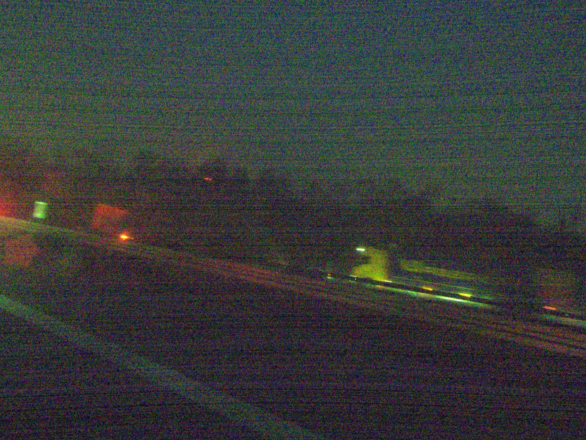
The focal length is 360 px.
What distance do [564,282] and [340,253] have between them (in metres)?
23.5

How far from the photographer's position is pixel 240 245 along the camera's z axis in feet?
159

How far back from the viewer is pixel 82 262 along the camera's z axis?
9.28m

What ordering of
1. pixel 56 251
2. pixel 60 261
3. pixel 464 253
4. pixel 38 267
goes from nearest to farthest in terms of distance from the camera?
1. pixel 38 267
2. pixel 60 261
3. pixel 56 251
4. pixel 464 253

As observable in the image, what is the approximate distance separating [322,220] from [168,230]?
2088 centimetres

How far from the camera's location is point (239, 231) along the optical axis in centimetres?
5197

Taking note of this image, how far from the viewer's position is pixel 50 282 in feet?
21.5

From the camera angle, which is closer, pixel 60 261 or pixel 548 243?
pixel 60 261

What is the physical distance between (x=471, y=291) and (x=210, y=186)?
38962 mm

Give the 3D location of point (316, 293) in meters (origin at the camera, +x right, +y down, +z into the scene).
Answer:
(0.41, 1.25, 6.34)

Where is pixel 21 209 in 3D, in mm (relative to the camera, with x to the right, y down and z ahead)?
(-35066, -1303, 45714)

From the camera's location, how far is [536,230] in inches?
1871

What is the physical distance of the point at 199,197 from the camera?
172 feet

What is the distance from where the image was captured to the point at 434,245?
1164 inches

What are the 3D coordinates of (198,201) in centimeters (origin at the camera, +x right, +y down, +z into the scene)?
(-1366, -257, 5209)

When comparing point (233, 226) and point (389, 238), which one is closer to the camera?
point (389, 238)

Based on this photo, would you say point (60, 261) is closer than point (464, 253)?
Yes

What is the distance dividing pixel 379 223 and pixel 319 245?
833 centimetres

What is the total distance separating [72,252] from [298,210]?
126 ft

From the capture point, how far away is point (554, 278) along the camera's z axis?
2812 cm

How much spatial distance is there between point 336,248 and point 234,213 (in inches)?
571

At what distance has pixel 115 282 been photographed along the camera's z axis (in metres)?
7.35

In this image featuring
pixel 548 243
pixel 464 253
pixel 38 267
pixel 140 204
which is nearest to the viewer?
pixel 38 267
